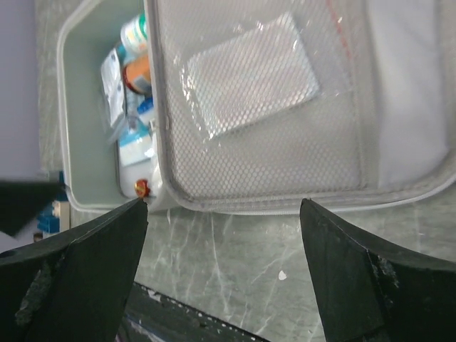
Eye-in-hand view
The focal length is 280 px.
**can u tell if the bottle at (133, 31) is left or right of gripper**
Left.

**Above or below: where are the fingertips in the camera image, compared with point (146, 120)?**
Below.

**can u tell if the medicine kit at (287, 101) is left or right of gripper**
Right.

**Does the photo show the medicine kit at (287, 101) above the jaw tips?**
Yes.

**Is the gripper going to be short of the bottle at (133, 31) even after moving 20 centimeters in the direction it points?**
Yes.

